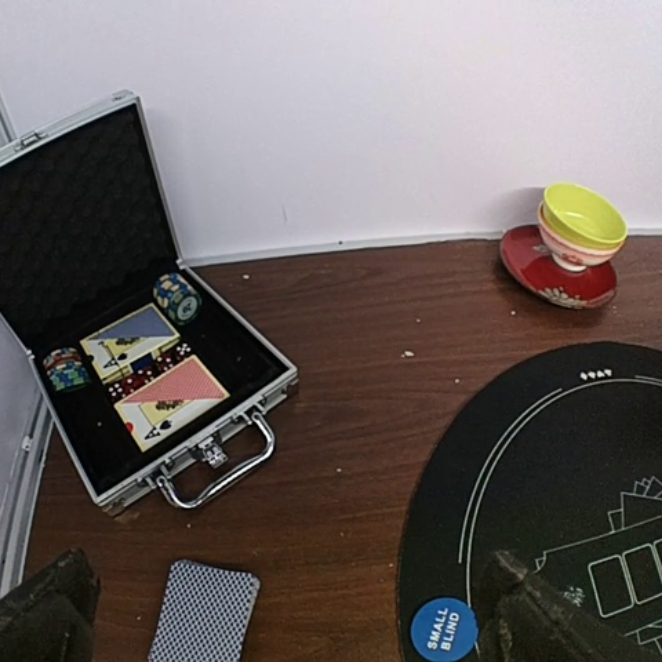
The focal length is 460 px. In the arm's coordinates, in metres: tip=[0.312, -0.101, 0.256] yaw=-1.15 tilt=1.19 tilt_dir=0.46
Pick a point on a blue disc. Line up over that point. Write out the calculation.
Blue disc: at (443, 624)
Where the gripper would land: below the picture
Error right in the picture ~ 0.092 m
Error up in the picture ~ 0.022 m
Picture right, in the arm's axes = (cos(yaw), sin(yaw)) = (cos(-1.15), sin(-1.15)) = (0.408, -0.913)
Picture up, in the arm's axes = (-sin(yaw), cos(yaw)) = (0.913, 0.408)
Move = error right * picture right + error up * picture up = 0.092 * (0.408, -0.913) + 0.022 * (0.913, 0.408) = (0.058, -0.075) m
Goal = tip + move = (0.312, -0.101) + (0.058, -0.075) = (0.370, -0.176) m
Distance to move = sqrt(0.058**2 + (-0.075)**2) = 0.095 m
Lined up to begin with (within 0.02 m)? 0.095 >= 0.02, so no
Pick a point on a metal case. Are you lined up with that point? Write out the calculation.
Metal case: at (202, 447)
Where the gripper would land: below the picture
Error right in the picture ~ -0.085 m
Error up in the picture ~ 0.167 m
Picture right, in the arm's axes = (cos(yaw), sin(yaw)) = (cos(-1.15), sin(-1.15)) = (0.408, -0.913)
Picture up, in the arm's axes = (-sin(yaw), cos(yaw)) = (0.913, 0.408)
Move = error right * picture right + error up * picture up = -0.085 * (0.408, -0.913) + 0.167 * (0.913, 0.408) = (0.118, 0.146) m
Goal = tip + move = (0.312, -0.101) + (0.118, 0.146) = (0.430, 0.045) m
Distance to move = sqrt(0.118**2 + 0.146**2) = 0.188 m
Lined up (within 0.02 m)? 0.188 >= 0.02, so no
